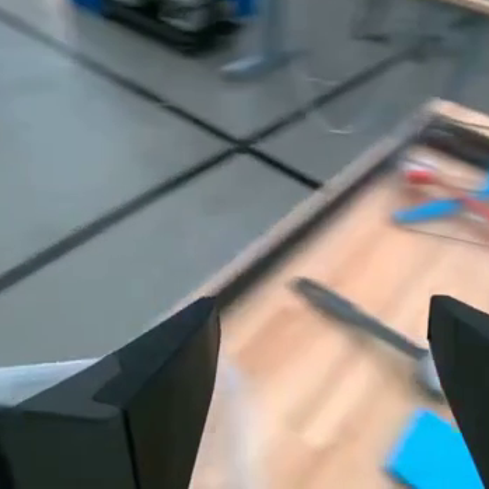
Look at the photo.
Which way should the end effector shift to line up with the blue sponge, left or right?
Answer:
right
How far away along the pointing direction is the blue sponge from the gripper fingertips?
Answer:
roughly 18.4 cm
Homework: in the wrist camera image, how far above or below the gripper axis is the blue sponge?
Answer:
down 23.4 cm
